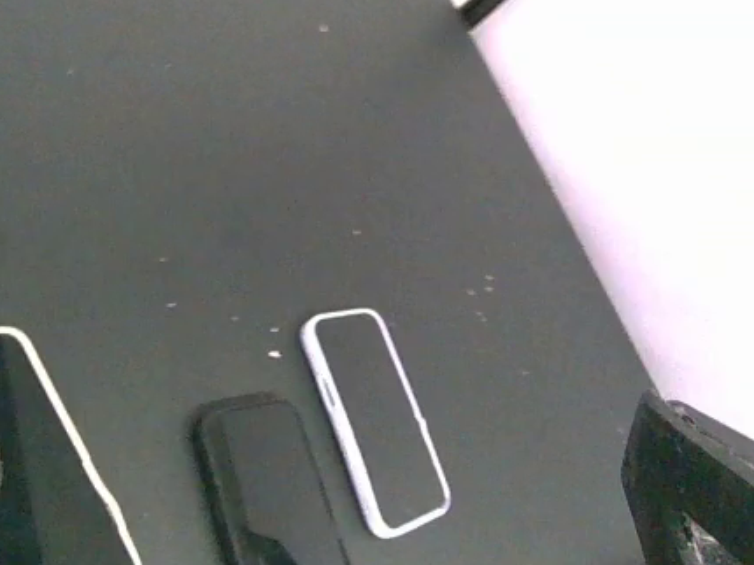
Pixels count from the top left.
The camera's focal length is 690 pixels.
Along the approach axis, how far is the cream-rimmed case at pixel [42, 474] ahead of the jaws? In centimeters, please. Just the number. 17.4
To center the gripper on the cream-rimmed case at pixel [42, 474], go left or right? left
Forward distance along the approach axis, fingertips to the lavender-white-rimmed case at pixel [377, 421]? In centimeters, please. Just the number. 29.1
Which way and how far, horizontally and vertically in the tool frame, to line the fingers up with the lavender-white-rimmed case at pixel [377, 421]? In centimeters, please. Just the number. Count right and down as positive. [4.4, 27.3]
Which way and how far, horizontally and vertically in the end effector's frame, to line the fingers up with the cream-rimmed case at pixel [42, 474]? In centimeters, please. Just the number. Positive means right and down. [-13.4, 19.9]
